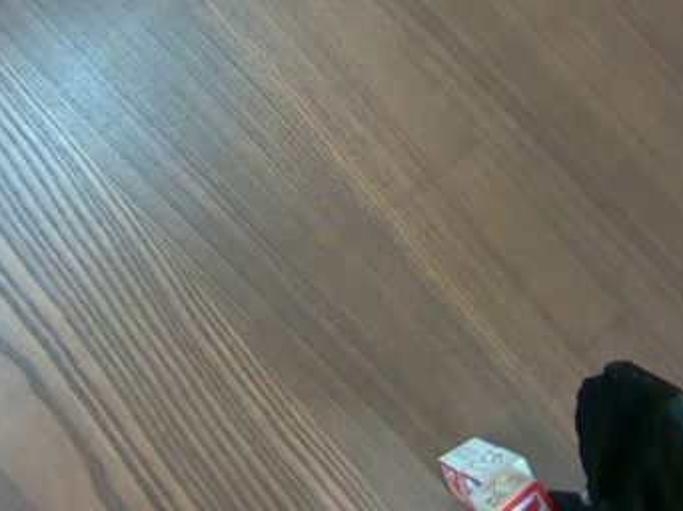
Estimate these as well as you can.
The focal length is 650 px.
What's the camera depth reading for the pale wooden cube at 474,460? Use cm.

Approximately 39.8 cm.

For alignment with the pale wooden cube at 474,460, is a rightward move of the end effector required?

yes

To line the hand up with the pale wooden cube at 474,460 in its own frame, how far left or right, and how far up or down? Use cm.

Right 11.9 cm; down 26.4 cm.

